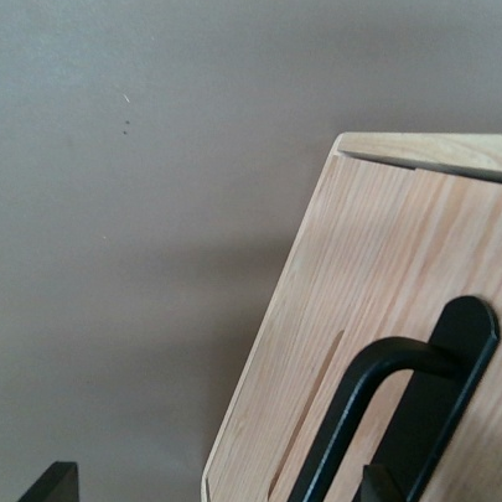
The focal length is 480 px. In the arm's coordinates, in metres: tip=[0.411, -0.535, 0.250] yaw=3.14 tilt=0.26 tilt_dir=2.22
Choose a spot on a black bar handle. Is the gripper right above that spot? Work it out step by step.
Black bar handle: pixel (331, 446)
Where the gripper would land: (188, 253)
Gap right in the picture ≈ 0.034 m
Gap up in the picture ≈ 0.010 m (measured parallel to the ground, though from here the point appears below the landing spot)
Picture right, in the arm's axes = (cos(yaw), sin(yaw)) = (cos(3.14), sin(3.14)) = (-1.000, 0.002)
Picture up, in the arm's axes = (-sin(yaw), cos(yaw)) = (-0.002, -1.000)
Move = gap right × picture right + gap up × picture up = 0.034 × (-1.000, 0.002) + 0.010 × (-0.002, -1.000) = (-0.034, -0.010) m
Goal = tip + move = (0.411, -0.535) + (-0.034, -0.010) = (0.377, -0.545) m
Distance to move = √((-0.034)² + (-0.010)²) = 0.035 m
Lined up (within 0.02 m)? 0.035 ≥ 0.02, so no
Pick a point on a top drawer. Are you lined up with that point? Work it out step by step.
Top drawer: pixel (497, 398)
Where the gripper would land: (188, 253)
Gap right in the picture ≈ 0.079 m
Gap up in the picture ≈ 0.029 m (measured parallel to the ground, though from here the point appears below the landing spot)
Picture right, in the arm's axes = (cos(yaw), sin(yaw)) = (cos(3.14), sin(3.14)) = (-1.000, 0.002)
Picture up, in the arm's axes = (-sin(yaw), cos(yaw)) = (-0.002, -1.000)
Move = gap right × picture right + gap up × picture up = 0.079 × (-1.000, 0.002) + 0.029 × (-0.002, -1.000) = (-0.079, -0.029) m
Goal = tip + move = (0.411, -0.535) + (-0.079, -0.029) = (0.332, -0.564) m
Distance to move = √((-0.079)² + (-0.029)²) = 0.084 m
Lined up (within 0.02 m)? 0.084 ≥ 0.02, so no
